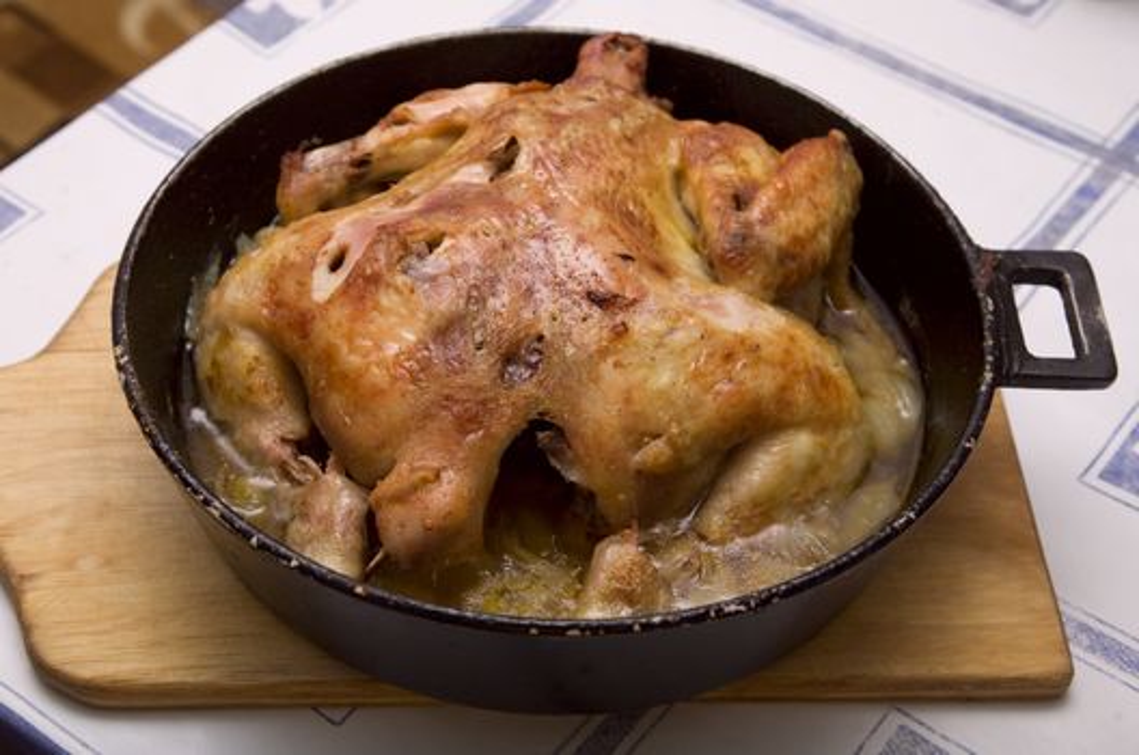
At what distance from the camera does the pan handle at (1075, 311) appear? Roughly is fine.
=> Roughly 67 cm.
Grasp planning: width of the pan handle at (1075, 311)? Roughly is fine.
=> Roughly 3 cm.
